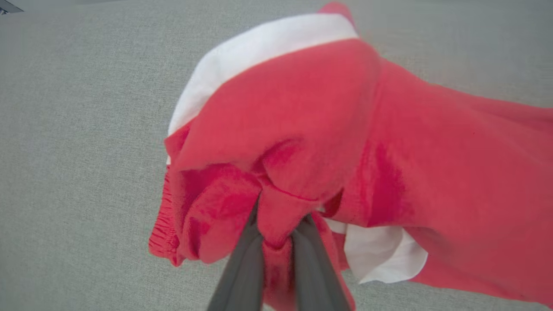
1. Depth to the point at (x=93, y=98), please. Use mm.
Approximately 264 millimeters
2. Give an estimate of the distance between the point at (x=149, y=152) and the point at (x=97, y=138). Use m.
Approximately 0.080 meters
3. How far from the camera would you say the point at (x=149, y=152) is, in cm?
Approximately 23.1 centimeters
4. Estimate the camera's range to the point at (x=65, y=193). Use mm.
Approximately 248 millimeters
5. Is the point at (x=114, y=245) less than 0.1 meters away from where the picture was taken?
Nope
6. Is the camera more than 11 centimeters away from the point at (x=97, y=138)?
Yep
